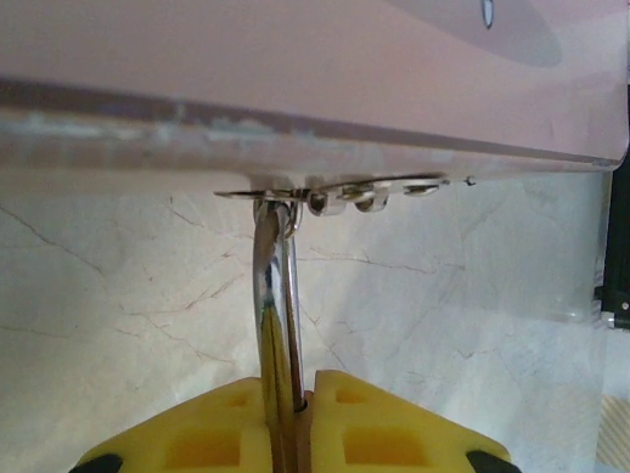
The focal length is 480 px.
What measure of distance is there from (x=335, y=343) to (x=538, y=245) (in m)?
0.26

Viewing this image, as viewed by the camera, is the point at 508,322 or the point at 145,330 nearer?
the point at 145,330

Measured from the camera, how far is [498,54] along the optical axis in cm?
8.0

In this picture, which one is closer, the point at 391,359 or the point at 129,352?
the point at 129,352

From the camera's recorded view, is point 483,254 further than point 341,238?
Yes

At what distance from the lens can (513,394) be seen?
35.2cm

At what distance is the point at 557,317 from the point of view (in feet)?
1.43

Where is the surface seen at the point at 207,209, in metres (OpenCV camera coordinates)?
(-0.031, -0.008, 0.134)

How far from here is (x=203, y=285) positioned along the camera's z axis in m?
0.14

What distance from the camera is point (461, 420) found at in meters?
0.28

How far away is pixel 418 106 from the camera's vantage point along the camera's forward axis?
63mm

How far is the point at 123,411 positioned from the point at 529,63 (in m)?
0.12

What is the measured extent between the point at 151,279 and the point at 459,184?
192 mm

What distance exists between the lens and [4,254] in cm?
9.5

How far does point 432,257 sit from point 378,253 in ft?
0.17

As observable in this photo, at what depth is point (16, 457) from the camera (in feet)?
0.32

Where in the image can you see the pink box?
[271,37]

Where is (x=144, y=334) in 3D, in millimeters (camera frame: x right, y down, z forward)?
(-44, 25, 121)
